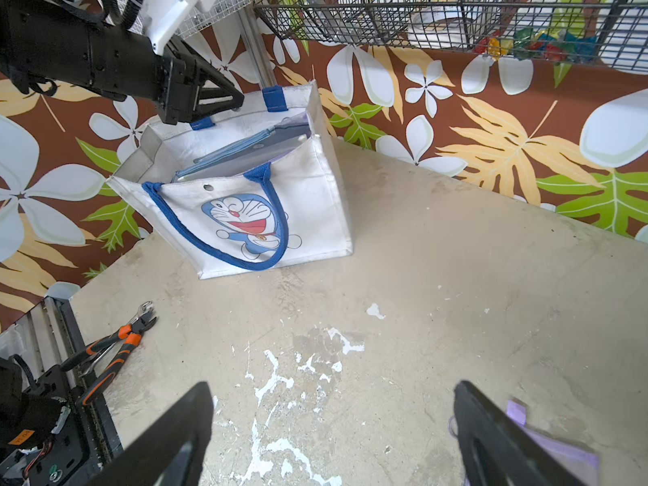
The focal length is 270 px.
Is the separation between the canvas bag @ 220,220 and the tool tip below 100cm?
Yes.
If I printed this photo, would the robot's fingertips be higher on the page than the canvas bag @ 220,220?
No.
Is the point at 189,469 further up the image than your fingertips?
No.
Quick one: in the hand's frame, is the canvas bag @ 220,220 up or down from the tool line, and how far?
8.1cm down.
